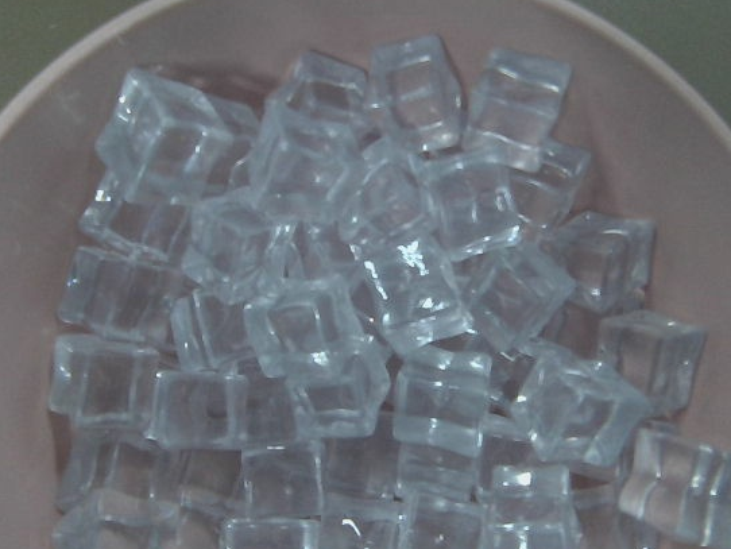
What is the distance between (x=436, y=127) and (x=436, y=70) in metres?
0.01

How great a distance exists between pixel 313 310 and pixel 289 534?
60 mm

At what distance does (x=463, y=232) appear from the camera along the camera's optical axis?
165 mm

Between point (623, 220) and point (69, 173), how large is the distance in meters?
0.14

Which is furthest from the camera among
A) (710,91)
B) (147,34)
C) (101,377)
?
(710,91)

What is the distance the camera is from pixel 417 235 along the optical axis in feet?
0.54

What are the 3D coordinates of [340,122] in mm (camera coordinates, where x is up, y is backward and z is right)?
(40, -166, -7)

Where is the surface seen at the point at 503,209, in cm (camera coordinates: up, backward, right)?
(1.7, -16.5, 3.6)

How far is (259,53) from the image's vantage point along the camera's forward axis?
0.15 meters

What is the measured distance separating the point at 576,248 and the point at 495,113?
44mm

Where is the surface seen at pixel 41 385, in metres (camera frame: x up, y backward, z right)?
(-0.027, -0.154, -0.080)

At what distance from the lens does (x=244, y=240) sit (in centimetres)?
16.4

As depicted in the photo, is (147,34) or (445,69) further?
(445,69)

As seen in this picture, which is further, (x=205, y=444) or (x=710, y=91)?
(x=710, y=91)

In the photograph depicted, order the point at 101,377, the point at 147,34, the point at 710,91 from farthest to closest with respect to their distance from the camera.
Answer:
the point at 710,91
the point at 101,377
the point at 147,34

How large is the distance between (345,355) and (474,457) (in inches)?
1.77

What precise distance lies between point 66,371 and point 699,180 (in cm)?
16.4

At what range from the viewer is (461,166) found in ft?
0.54

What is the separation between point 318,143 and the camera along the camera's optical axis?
0.16m

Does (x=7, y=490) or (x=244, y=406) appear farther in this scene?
(x=244, y=406)

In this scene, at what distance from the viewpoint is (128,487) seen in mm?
158

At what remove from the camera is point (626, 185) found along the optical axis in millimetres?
172

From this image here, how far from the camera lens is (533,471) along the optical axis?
167 mm
